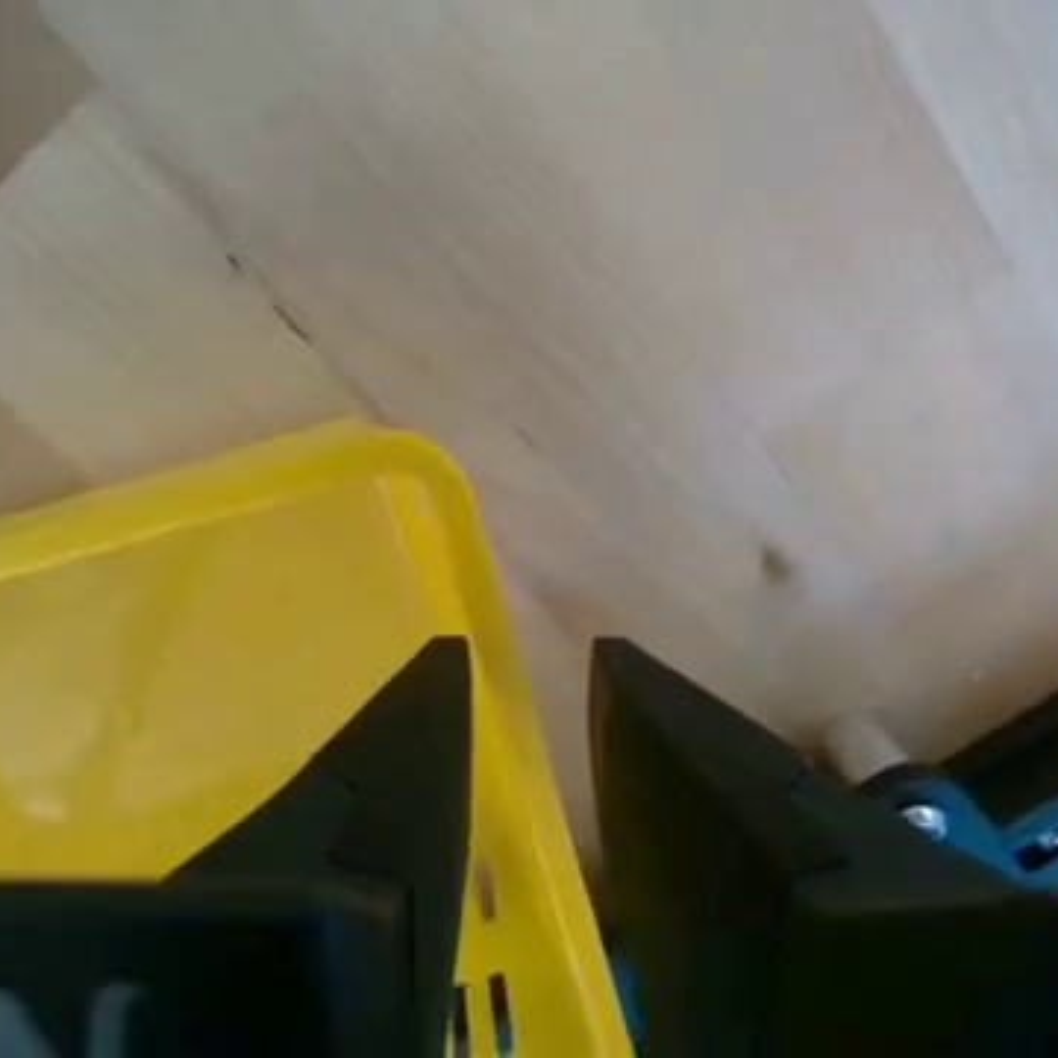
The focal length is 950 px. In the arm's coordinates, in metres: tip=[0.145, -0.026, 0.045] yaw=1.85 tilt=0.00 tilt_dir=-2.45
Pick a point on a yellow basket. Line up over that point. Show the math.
Yellow basket: pixel (22, 700)
Where the gripper would land: (506, 534)
Error right in the image ≈ -0.081 m
Error up in the image ≈ -0.030 m
Image right, in the arm's axes = (cos(yaw), sin(yaw)) = (cos(1.85), sin(1.85)) = (-0.276, 0.961)
Image up, in the arm's axes = (-sin(yaw), cos(yaw)) = (-0.961, -0.276)
Move = error right · image right + error up · image up = -0.081 · (-0.276, 0.961) + (-0.030) · (-0.961, -0.276) = (0.051, -0.070) m
New position = tip + move = (0.145, -0.026) + (0.051, -0.070) = (0.196, -0.096) m
Distance to move = √(0.051² + (-0.070)²) = 0.087 m
Lined up already (within 0.02 m)? 0.087 ≥ 0.02, so no
